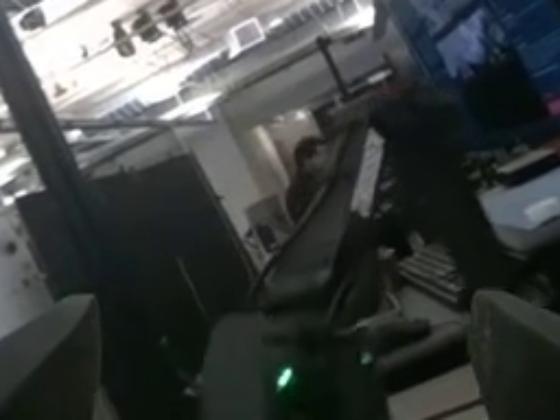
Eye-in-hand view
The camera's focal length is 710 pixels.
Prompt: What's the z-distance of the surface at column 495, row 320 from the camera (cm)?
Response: about 10 cm

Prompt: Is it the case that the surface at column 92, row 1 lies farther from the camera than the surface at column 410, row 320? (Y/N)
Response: Y

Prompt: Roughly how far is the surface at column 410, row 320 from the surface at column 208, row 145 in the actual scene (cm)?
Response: about 394 cm

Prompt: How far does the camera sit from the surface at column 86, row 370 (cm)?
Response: about 9 cm

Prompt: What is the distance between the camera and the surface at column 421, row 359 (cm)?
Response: about 112 cm

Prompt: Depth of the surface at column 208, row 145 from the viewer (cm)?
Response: about 505 cm

